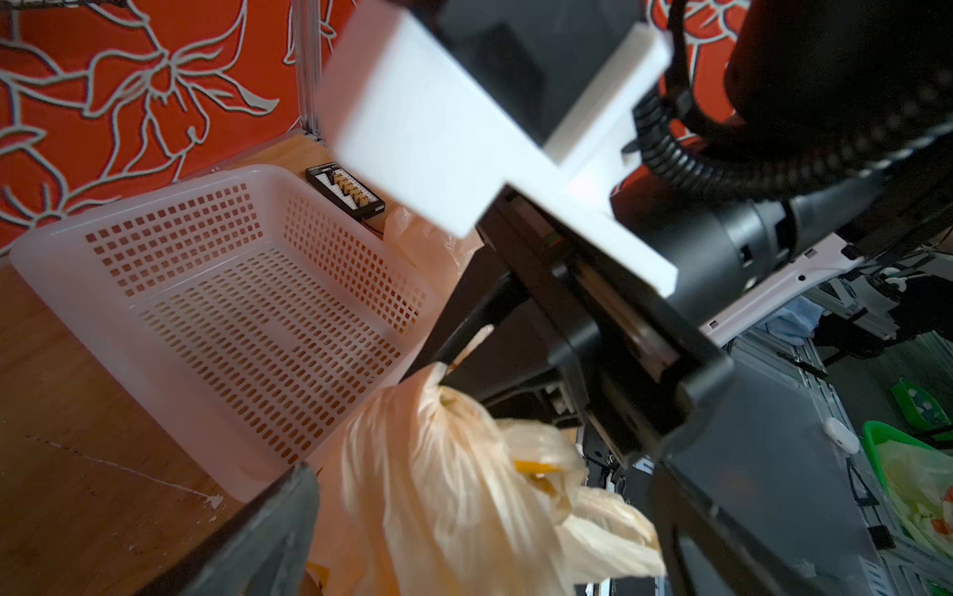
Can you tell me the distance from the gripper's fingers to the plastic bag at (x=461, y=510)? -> 1 cm
